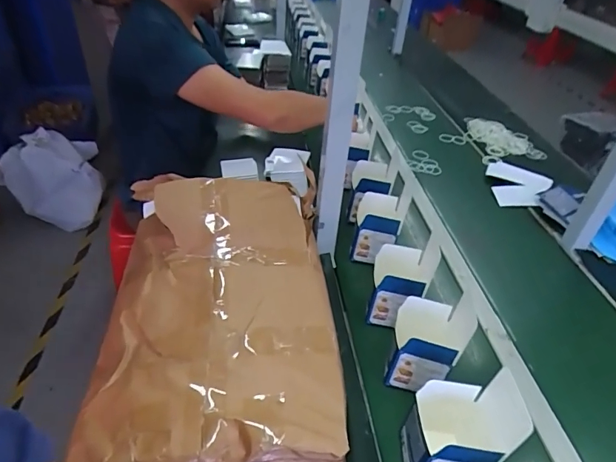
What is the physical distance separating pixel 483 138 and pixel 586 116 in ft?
4.97

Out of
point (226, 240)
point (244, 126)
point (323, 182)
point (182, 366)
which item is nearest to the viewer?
point (182, 366)

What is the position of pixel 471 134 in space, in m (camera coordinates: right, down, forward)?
(0.505, -0.297, 1.301)

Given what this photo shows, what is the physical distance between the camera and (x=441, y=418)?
60.6cm

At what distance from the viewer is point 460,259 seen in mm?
886

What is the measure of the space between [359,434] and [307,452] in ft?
0.49

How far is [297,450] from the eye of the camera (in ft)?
1.56

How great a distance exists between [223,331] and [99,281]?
4.272 ft

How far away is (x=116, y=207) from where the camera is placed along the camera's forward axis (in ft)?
4.12

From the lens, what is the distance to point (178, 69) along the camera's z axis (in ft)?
3.13

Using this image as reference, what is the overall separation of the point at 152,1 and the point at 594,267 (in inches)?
46.35

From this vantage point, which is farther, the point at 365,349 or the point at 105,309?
the point at 105,309

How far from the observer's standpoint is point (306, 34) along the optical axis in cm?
168.5

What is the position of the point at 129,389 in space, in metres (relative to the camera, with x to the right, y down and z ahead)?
(-0.231, 0.205, 0.546)

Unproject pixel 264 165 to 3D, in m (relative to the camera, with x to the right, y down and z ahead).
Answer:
(-0.115, -0.174, 1.123)

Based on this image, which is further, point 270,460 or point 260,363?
point 260,363

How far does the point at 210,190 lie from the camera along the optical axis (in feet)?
2.53

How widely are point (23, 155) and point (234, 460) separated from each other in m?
1.83

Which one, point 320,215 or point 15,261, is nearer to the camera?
point 320,215

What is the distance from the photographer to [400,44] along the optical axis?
6.131 ft

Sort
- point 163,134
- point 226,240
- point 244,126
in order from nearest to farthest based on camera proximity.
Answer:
point 226,240 < point 163,134 < point 244,126

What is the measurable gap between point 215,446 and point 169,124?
0.81 metres

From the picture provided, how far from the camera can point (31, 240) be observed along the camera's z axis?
5.590 feet
